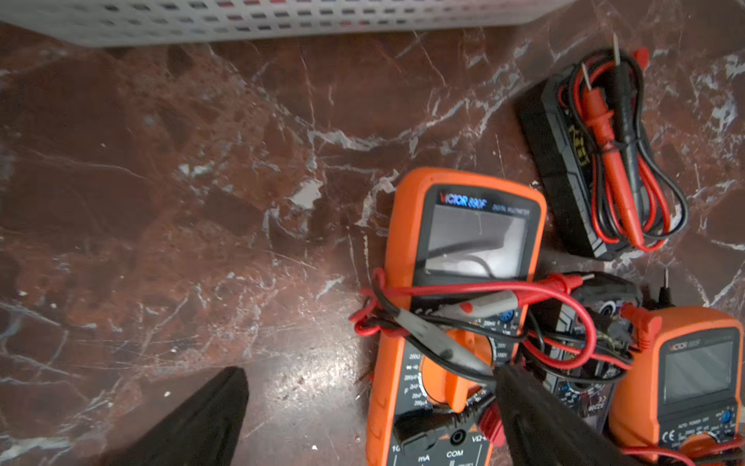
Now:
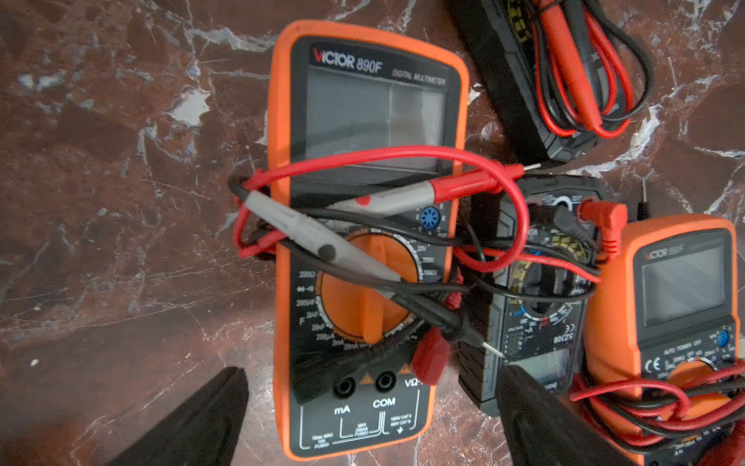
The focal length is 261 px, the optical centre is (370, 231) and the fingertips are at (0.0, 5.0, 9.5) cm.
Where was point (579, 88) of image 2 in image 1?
[628, 214]
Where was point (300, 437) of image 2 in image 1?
out of view
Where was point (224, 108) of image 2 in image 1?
[332, 195]
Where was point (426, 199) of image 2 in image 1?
[511, 307]
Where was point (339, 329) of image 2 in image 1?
[431, 398]
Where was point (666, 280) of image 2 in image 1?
[683, 367]
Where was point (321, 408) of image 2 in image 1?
[410, 456]
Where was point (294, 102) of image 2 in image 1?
[422, 231]
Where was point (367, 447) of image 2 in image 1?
out of view
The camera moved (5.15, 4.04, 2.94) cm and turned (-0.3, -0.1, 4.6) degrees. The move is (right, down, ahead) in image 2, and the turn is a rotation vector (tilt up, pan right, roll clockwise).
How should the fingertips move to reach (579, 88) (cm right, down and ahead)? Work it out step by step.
Match in image 1: (628, 214)
Lens distortion: small, but non-square pixels can throw off triangulation
Depth by eye ≈ 12.2 cm
Right of the camera ≈ 9.8 cm
Down from the camera ≈ -6.3 cm
Offset = (right, down, depth) − fingertips = (9.8, -6.3, 12.2) − (0.0, 5.0, 9.5) = (9.8, -11.3, 2.7) cm
Between the fingers? no
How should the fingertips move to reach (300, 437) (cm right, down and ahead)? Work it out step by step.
Match in image 1: out of view, so can't triangulate
Depth by eye ≈ 11.1 cm
Right of the camera ≈ -3.0 cm
Down from the camera ≈ 8.2 cm
Offset = (right, down, depth) − fingertips = (-3.0, 8.2, 11.1) − (0.0, 5.0, 9.5) = (-3.0, 3.2, 1.6) cm
Between the fingers? no
